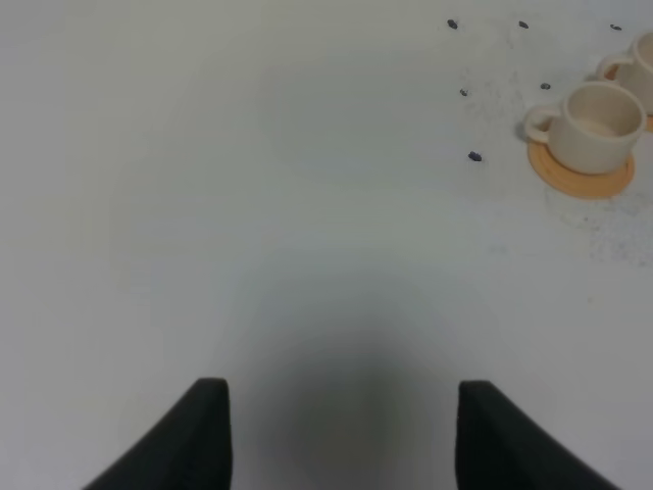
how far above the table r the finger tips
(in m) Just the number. 0.209
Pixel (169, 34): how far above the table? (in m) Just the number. 0.000
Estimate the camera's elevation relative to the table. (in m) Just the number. 0.329
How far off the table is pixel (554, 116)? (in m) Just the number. 0.031
